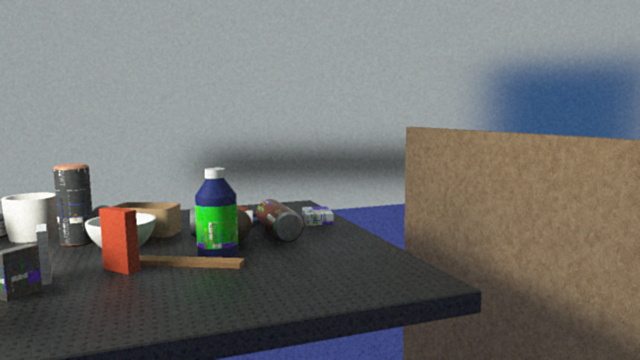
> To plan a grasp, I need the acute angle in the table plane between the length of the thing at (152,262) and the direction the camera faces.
82°.
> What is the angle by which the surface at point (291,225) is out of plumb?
0°.
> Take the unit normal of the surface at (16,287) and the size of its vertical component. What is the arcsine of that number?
0°.
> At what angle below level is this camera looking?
8°.
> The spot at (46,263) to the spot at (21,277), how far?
0.041 m.
